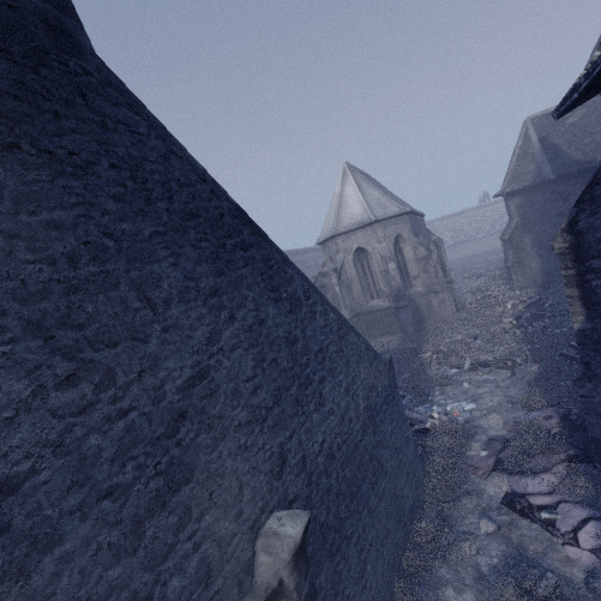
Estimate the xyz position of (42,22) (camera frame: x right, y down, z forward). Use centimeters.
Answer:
(-215, -234, 329)

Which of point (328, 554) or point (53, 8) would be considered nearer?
point (53, 8)

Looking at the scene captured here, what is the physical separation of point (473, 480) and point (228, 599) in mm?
7124

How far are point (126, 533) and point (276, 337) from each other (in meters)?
2.74

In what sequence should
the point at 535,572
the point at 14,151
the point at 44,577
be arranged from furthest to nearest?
1. the point at 535,572
2. the point at 14,151
3. the point at 44,577

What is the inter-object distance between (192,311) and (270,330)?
1.34 metres

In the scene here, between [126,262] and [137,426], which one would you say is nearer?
[137,426]

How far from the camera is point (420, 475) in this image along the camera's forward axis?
8.78 meters

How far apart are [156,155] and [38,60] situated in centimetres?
116

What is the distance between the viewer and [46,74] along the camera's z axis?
126 inches

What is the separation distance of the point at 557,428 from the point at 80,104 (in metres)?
11.1

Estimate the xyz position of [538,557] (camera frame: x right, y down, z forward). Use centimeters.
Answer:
(406, 436, 642)

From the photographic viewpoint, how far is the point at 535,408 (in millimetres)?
10799

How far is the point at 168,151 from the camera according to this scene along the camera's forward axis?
425cm

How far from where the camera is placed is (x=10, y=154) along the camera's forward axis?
2818 mm

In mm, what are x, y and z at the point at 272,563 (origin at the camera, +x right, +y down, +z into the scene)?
(-265, 2653, 3973)

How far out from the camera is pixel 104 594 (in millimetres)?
2694

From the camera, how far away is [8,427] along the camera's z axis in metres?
2.43

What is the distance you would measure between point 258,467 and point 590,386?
665 cm

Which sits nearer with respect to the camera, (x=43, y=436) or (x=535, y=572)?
(x=43, y=436)

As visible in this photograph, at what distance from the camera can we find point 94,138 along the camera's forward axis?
3.48m

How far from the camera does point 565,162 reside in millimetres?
22802

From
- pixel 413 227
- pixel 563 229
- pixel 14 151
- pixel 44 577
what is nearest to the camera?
pixel 44 577
